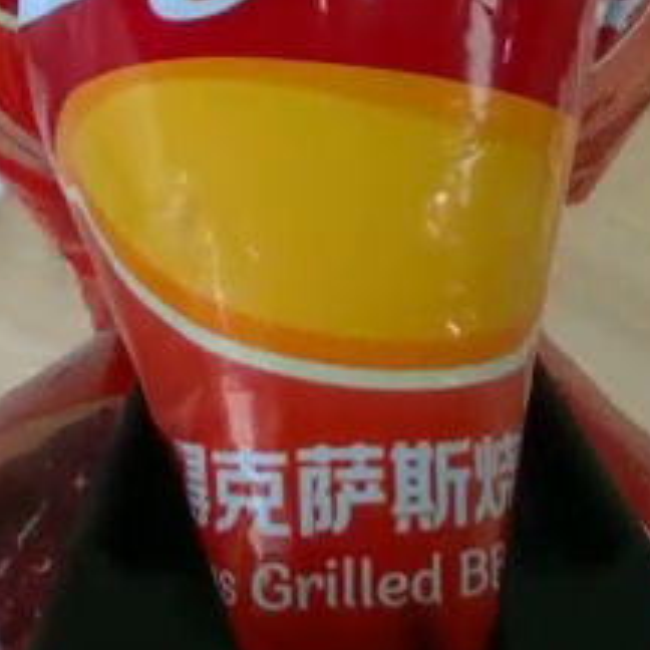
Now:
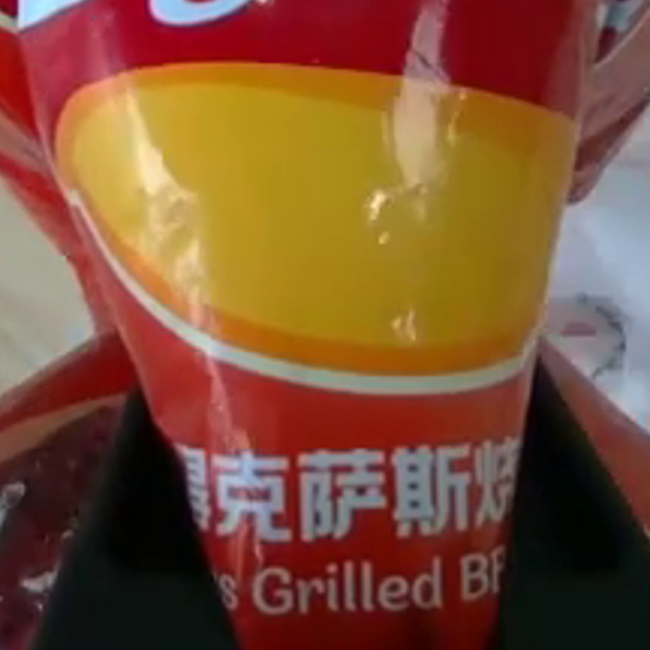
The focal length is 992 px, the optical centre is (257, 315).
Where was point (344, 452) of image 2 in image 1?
moved
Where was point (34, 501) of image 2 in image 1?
on the gripper
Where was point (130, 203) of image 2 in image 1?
moved
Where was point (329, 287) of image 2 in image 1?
moved
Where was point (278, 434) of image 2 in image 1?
moved
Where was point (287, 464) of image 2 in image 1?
moved
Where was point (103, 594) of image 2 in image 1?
on the gripper
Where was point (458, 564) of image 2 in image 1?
on the gripper
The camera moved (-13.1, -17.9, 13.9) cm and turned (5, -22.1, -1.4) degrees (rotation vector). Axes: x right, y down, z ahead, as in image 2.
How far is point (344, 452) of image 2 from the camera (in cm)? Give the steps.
Match in image 1: it moved, so can't triangulate
Estimated depth: about 6.4 cm
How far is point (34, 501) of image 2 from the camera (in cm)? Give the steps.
Match in image 1: it moves with the camera, so can't triangulate
Estimated depth: about 10.6 cm
